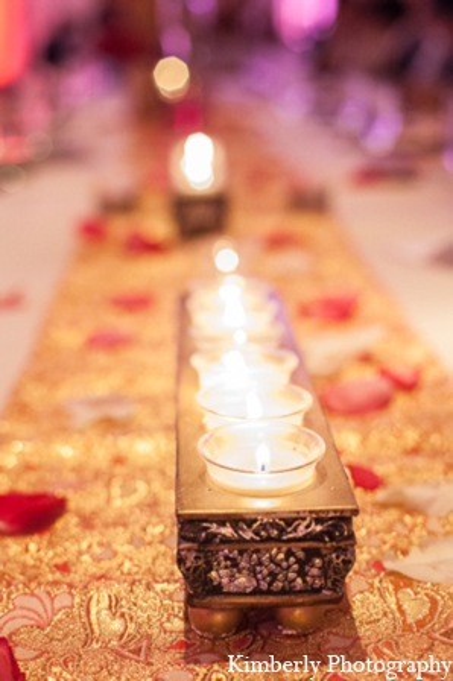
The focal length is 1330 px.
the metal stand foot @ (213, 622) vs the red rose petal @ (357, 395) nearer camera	the metal stand foot
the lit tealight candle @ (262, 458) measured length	5 centimetres
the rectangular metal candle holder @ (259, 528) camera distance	50 centimetres
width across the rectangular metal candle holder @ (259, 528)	7 centimetres
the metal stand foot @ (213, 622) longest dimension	2 centimetres
